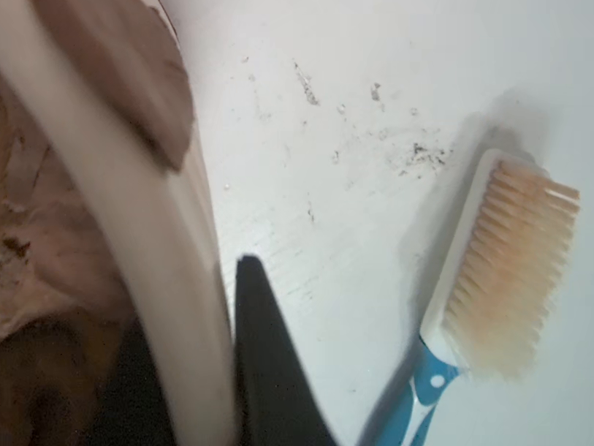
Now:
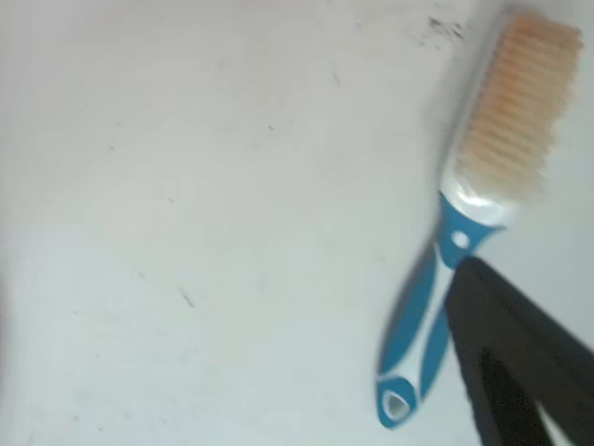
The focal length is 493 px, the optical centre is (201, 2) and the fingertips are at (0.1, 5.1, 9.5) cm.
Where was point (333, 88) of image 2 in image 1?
[308, 226]
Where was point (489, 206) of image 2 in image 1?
[470, 359]
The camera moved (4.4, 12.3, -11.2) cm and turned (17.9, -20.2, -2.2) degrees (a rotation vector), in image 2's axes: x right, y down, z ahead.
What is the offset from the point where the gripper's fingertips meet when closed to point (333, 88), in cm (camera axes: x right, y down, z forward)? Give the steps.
Match in image 1: (308, 226)
Lens distortion: small
With the camera's turn undone = (308, 226) rotated by (-17.9, 20.2, 2.2) degrees = (559, 534)
Parallax in y = 534 - 88 = 446 px
Pixels from centre = 534 - 2 = 532 px
Depth = (focal length * move down - pixels from centre * move ahead) / parallax = (493 * 12.3 - 532 * (-11.2)) / 446 = (6063.9 - (-5958.4)) / 446 = 12022.3 / 446 = 27.0 cm
Right of the camera ~ 7.2 cm
Down from the camera ~ 4.4 cm
Offset = (right, down, depth) - fingertips = (7.2, 4.4, 27.0) - (0.1, 5.1, 9.5) = (7.1, -0.7, 17.5) cm
Would closing now pinch that exact spot? no
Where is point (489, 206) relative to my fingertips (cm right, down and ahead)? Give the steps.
Match in image 1: (470, 359)
Lens distortion: small
With the camera's turn undone = (470, 359) rotated by (-17.9, 20.2, 2.2) degrees = (986, 996)
Parallax in y = 996 - 206 = 790 px
Pixels from centre = 996 - 2 = 994 px
Depth = (focal length * move down - pixels from centre * move ahead) / parallax = (493 * 12.3 - 994 * (-11.2)) / 790 = (6063.9 - (-11132.8)) / 790 = 17196.7 / 790 = 21.8 cm
Right of the camera ~ 12.7 cm
Down from the camera ~ 8.4 cm
Offset = (right, down, depth) - fingertips = (12.7, 8.4, 21.8) - (0.1, 5.1, 9.5) = (12.6, 3.3, 12.3) cm
Would closing now pinch that exact spot? no
